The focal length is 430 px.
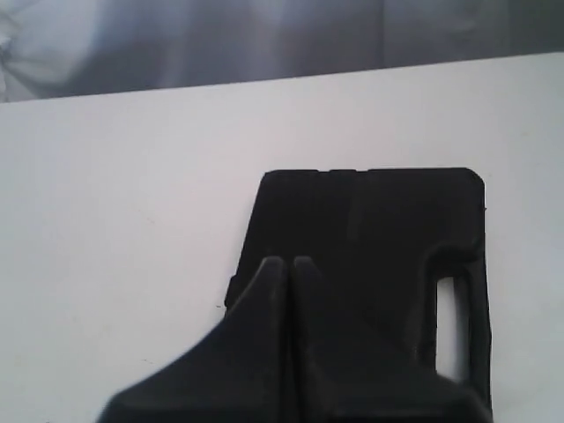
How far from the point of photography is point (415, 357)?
12.75 inches

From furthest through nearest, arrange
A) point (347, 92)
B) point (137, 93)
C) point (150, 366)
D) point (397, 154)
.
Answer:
1. point (137, 93)
2. point (347, 92)
3. point (397, 154)
4. point (150, 366)

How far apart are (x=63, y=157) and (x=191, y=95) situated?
0.22m

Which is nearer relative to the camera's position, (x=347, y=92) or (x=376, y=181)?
(x=376, y=181)

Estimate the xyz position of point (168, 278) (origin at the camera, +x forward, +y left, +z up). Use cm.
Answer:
(48.7, 12.5, -9.4)

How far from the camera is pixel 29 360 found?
0.48 m

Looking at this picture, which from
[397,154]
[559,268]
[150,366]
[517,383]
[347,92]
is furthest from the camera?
[347,92]

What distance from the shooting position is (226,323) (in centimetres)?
8.2

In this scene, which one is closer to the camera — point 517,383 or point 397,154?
point 517,383

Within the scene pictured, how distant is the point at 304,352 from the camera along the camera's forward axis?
73 mm

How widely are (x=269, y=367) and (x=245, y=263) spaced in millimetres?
345

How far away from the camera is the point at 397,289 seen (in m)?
0.35

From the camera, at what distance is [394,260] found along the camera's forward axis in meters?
0.37

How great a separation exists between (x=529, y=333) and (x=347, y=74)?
37.3 cm

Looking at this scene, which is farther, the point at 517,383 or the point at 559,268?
the point at 559,268

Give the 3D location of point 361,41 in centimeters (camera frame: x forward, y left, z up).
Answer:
(67.2, -12.4, 23.4)

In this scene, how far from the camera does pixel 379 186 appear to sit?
41.2cm

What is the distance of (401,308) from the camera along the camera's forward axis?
13.56 inches

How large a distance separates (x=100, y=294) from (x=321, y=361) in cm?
49.2

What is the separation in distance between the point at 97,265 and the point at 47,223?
123 millimetres

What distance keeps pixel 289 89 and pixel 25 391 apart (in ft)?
1.55

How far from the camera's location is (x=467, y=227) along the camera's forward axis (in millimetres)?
367

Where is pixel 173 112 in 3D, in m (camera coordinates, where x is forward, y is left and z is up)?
(0.645, 0.159, 0.121)
